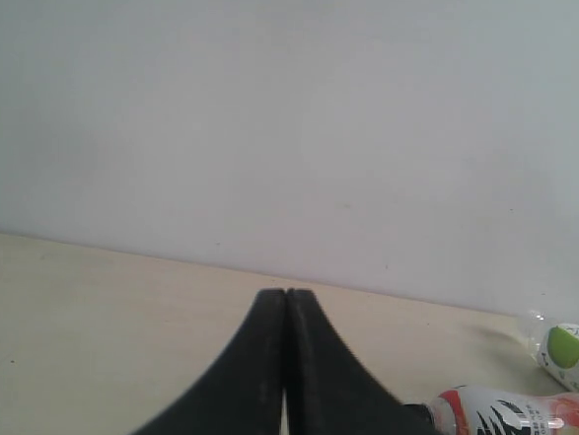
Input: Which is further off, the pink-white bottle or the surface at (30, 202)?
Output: surface at (30, 202)
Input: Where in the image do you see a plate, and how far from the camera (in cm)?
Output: not visible
